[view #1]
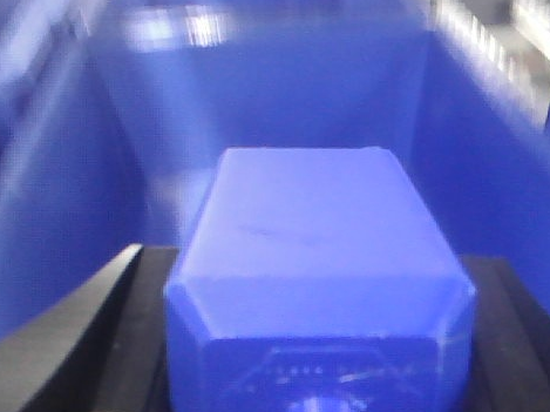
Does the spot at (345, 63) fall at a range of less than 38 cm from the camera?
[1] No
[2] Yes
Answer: [1]
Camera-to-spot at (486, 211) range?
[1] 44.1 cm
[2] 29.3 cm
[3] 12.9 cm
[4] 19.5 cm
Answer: [1]
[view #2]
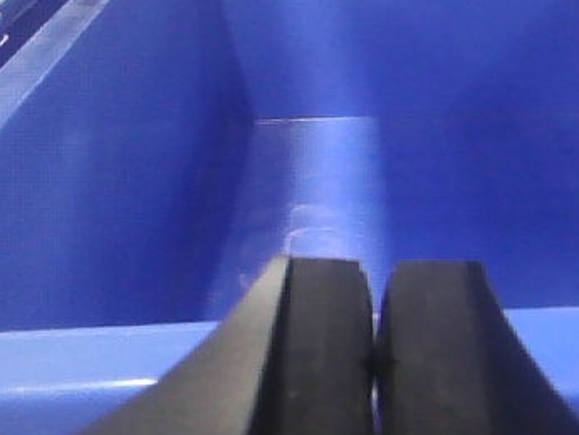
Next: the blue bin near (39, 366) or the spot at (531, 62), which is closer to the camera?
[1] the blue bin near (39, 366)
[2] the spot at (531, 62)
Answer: [1]
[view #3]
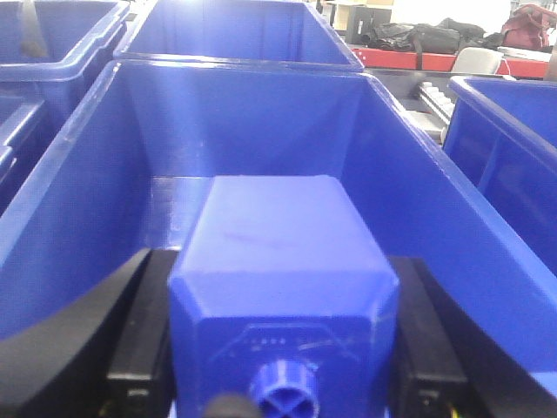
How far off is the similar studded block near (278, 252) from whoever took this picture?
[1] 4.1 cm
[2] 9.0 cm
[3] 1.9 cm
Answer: [2]
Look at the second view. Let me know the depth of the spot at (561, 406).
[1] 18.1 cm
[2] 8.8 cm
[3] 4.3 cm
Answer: [2]
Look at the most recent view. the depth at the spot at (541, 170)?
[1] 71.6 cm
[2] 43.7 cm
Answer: [2]
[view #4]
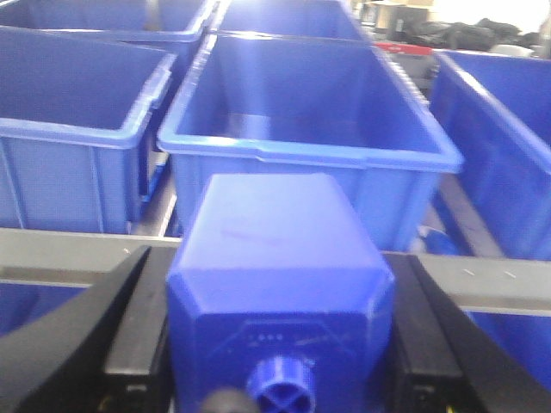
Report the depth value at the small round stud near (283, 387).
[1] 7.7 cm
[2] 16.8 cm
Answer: [1]
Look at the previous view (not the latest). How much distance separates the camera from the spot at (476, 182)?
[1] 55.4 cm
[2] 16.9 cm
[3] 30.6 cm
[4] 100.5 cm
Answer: [1]
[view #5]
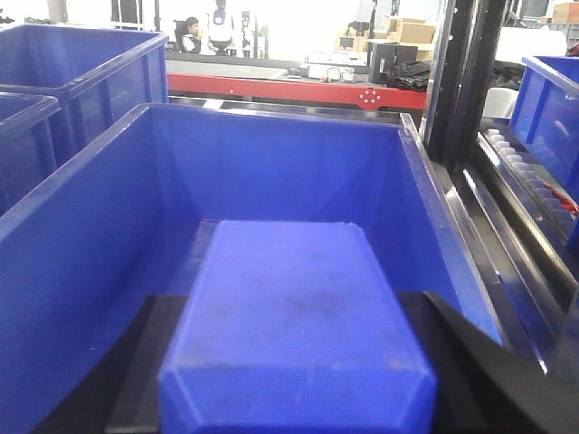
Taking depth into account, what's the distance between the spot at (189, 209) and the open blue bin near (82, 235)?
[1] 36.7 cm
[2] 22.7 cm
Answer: [2]
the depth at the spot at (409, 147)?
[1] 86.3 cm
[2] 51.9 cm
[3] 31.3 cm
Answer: [2]
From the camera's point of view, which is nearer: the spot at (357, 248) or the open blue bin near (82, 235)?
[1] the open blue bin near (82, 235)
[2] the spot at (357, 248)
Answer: [2]
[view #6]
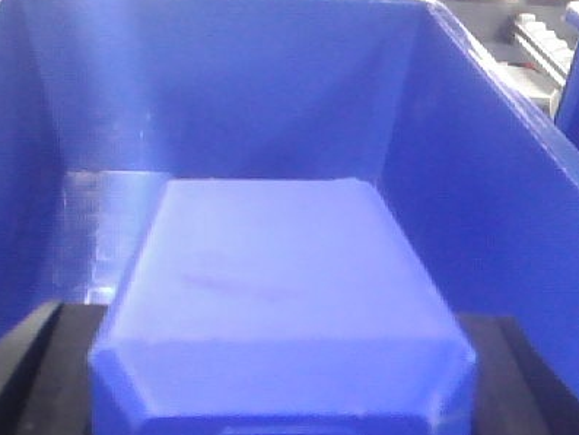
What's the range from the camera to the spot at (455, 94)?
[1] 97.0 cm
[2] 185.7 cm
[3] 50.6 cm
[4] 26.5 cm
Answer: [3]
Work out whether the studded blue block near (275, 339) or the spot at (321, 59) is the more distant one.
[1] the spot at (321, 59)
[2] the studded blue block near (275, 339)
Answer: [1]
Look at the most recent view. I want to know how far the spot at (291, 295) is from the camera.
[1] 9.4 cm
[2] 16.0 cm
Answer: [1]
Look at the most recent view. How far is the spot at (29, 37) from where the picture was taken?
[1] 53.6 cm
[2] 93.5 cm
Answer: [1]
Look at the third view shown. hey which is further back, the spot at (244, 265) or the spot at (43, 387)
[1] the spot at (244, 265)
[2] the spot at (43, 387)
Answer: [1]
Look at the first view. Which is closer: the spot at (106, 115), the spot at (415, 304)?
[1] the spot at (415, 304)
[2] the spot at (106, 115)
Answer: [1]
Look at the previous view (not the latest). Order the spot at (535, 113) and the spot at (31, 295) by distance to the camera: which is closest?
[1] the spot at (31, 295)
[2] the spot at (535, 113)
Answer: [1]
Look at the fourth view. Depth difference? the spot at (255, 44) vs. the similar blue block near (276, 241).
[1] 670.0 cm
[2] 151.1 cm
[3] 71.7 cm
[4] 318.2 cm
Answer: [3]
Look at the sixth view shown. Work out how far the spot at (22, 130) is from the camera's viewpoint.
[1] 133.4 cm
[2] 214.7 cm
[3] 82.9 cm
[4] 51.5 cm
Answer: [4]
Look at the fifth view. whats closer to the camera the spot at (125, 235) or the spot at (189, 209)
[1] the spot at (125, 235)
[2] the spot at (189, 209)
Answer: [1]
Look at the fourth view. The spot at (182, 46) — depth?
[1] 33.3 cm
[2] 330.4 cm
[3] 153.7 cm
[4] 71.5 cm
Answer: [4]
